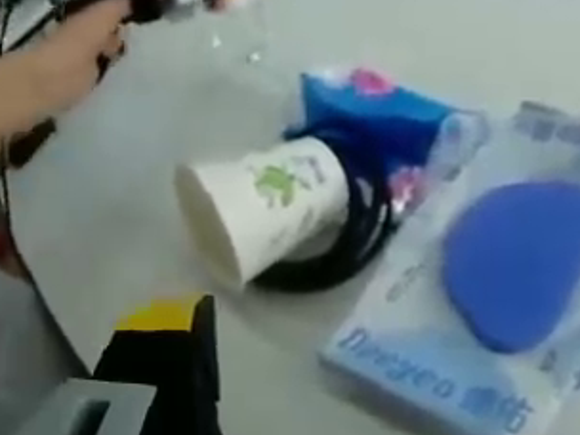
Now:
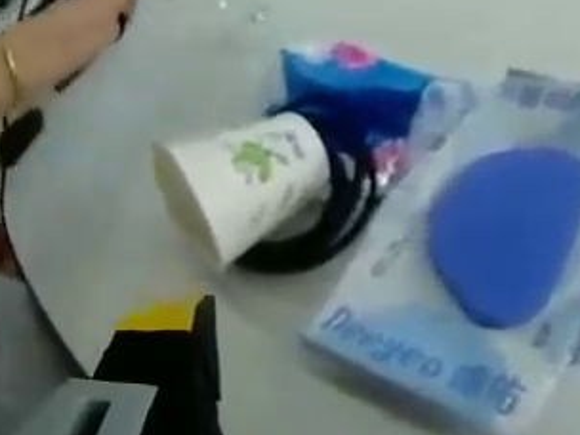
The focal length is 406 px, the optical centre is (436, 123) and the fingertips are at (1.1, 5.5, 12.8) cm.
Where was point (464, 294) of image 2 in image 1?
[476, 320]
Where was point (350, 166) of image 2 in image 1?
[367, 193]
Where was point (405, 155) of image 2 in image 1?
[421, 183]
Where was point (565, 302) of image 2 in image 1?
[571, 330]
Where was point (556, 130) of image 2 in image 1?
[568, 164]
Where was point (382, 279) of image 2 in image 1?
[397, 303]
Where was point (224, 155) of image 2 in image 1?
[247, 178]
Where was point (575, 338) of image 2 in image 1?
out of view
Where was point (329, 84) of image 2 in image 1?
[348, 110]
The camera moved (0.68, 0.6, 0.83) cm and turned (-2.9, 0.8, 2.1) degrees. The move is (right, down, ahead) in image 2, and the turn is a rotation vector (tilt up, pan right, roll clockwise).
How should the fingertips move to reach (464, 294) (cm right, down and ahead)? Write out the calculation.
In image 1: (476, 320)
Lens distortion: too large to triangulate
Depth by eye ~ 16.8 cm
Right of the camera ~ 1.2 cm
Down from the camera ~ 7.6 cm
Offset = (right, down, depth) - fingertips = (1.2, 7.6, 16.8) - (1.1, 5.5, 12.8) = (0.1, 2.1, 4.0) cm
If I closed now, would that point be between the fingertips? no
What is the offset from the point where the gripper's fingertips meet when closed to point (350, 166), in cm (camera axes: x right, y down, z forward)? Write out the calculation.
In image 1: (367, 193)
Lens distortion: small
Without the rotation = (367, 193) rotated by (2.9, -0.8, -2.1) degrees = (364, 175)
Parallax in x = 364 - 350 = 14 px
Pixels from centre = 364 - 436 = -72 px
Depth = (focal length * move right - pixels from centre * move ahead) / parallax = (406 * 0.68 - (-72) * 0.83) / 14 = (276.08 - (-59.76)) / 14 = 335.84 / 14 = 24.0 cm
Right of the camera = (x - centre x) * depth / focal length = (350 - 436) * 24.0 / 406 = -5.1 cm
Down from the camera = (y - centre y) * depth / focal length = (166 - 123) * 24.0 / 406 = 2.5 cm
Offset = (right, down, depth) - fingertips = (-5.1, 2.5, 24.0) - (1.1, 5.5, 12.8) = (-6.2, -3.0, 11.2) cm
If I closed now, would that point be between the fingertips? no
